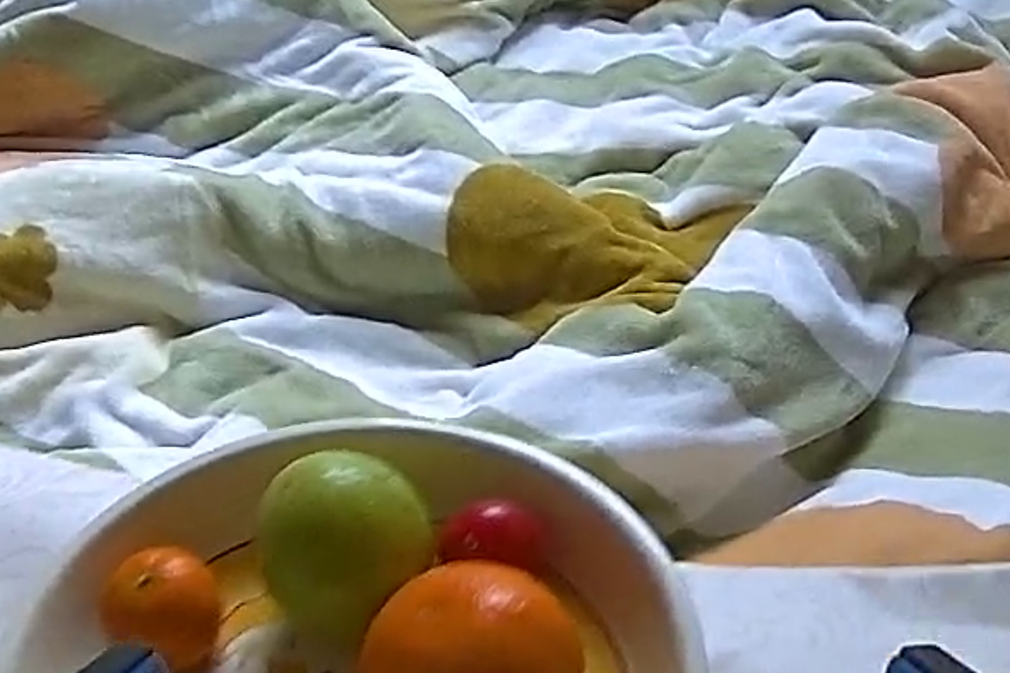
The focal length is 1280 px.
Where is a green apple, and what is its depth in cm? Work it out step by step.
Pixel: (343, 533)
Endpoints: (275, 602), (399, 472)
Apparent size = sqrt((399 - 275)^2 + (602 - 472)^2) = 180 px
Physical size: about 5.1 cm
Distance = focal length * physical size / apparent size = 1280 * 5.1 / 180 = 36.3 cm
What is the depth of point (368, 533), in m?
0.342
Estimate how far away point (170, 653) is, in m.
0.348
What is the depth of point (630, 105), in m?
0.933
